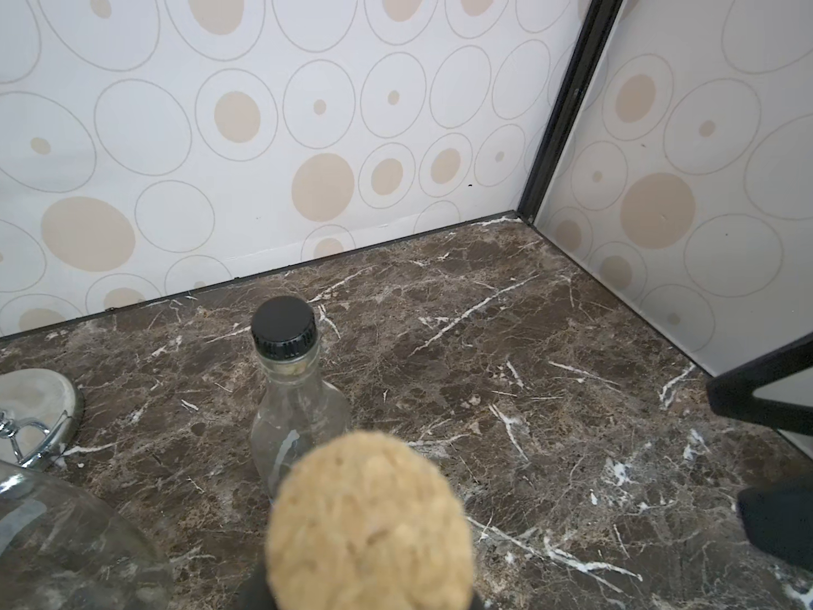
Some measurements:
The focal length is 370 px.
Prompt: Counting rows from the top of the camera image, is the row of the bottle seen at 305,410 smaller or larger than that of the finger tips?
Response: smaller

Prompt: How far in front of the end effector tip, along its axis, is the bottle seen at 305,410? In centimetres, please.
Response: 9.4

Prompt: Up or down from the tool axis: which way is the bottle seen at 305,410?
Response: down

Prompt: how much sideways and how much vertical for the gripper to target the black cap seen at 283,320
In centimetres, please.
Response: left: 3.2, up: 1.7

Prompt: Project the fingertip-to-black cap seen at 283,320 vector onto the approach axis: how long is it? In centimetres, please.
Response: 8.6

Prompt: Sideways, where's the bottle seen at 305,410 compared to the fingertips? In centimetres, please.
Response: left: 2.6

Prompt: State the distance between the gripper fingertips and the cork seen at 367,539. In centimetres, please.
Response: 4.8

